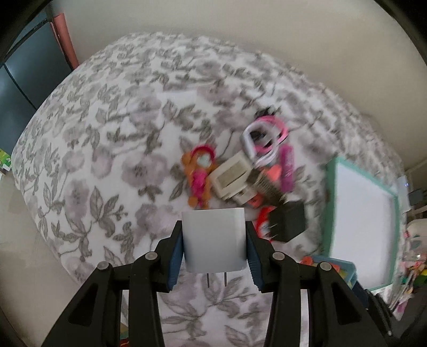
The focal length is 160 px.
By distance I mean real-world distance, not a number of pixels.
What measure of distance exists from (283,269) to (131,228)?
0.193m

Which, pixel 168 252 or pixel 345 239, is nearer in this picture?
pixel 168 252

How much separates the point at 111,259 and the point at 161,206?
0.350 feet

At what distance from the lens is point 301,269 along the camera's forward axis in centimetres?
6.8

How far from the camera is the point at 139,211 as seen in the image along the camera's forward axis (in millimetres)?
203

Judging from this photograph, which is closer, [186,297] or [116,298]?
[116,298]

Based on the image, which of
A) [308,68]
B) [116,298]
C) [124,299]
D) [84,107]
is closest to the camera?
[116,298]

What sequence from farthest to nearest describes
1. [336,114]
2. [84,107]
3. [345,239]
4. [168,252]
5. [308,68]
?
[308,68] > [336,114] > [84,107] > [345,239] > [168,252]

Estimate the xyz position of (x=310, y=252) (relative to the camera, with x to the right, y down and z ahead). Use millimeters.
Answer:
(147, 104, 200)

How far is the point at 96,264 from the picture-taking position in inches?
6.74

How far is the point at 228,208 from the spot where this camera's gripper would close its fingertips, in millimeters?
87

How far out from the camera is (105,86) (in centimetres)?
28.3

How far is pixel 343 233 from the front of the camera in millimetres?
207

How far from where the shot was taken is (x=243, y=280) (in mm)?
184

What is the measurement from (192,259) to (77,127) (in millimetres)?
347

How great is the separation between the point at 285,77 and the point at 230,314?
0.497m

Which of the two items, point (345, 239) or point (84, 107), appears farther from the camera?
point (84, 107)

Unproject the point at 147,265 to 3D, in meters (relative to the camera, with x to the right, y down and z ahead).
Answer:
(-0.031, 0.039, 0.067)

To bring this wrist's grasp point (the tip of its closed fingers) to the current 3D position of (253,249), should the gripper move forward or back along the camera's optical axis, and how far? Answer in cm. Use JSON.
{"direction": "back", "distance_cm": 4.7}

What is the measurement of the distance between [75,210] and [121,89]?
266mm

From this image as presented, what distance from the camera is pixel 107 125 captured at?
0.799 feet

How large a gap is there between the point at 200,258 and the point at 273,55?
55.4 centimetres

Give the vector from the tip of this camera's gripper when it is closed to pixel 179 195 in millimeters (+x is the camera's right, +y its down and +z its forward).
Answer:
(-43, -19, 84)

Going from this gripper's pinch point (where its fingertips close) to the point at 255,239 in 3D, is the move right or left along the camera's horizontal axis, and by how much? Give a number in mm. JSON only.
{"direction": "right", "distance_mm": 26}

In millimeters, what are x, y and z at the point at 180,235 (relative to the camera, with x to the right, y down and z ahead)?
(-21, 33, 100)

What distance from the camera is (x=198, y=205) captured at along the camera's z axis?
0.200 meters

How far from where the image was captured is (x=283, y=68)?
1.108 ft
